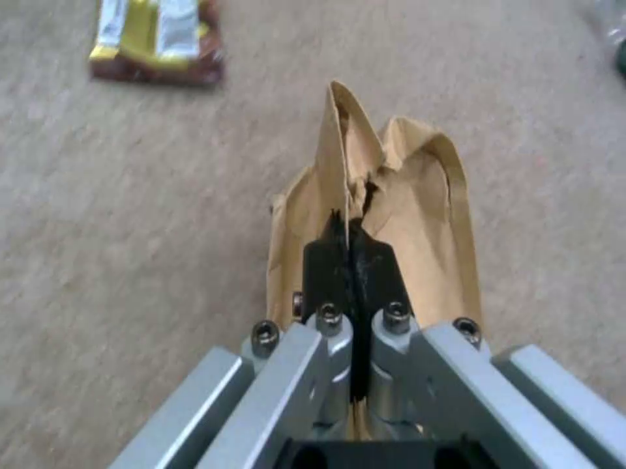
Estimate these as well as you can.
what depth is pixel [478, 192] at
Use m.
0.271 meters

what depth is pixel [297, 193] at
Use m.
0.163 meters

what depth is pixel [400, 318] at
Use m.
0.088 meters

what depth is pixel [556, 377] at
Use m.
0.068 meters

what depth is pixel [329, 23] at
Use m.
0.295 meters

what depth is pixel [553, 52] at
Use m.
0.429 meters

